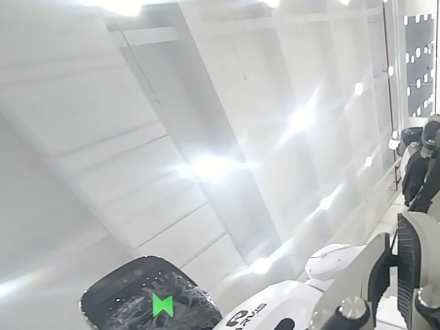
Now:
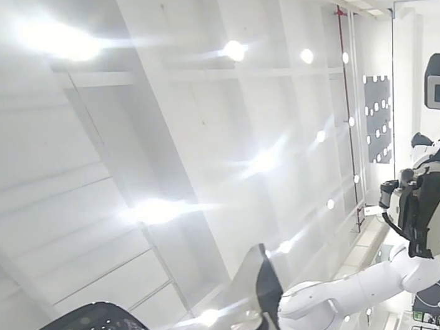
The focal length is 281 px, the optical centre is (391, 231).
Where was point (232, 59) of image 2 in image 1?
[268, 6]
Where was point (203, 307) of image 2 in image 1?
[256, 256]
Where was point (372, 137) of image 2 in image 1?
[413, 88]
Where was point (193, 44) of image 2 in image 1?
out of view
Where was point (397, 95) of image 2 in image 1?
out of view
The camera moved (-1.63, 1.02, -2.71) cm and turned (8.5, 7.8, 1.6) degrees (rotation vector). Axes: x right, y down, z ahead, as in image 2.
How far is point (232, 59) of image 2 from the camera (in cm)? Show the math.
Same point in image 1: (268, 6)
Lens distortion: small
Without the rotation = (268, 6) rotated by (-8.5, -7.8, -1.6) degrees = (229, 59)
Disparity in x = 229 - 232 = -3 px, too small to triangulate
Estimated depth ≈ 405.0 cm
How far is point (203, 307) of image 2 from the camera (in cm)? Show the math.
Same point in image 1: (256, 256)
Lens distortion: small
Without the rotation = (256, 256) rotated by (-8.5, -7.8, -1.6) degrees = (202, 308)
Disparity in x = 202 - 203 = -1 px, too small to triangulate
Estimated depth ≈ 416.7 cm
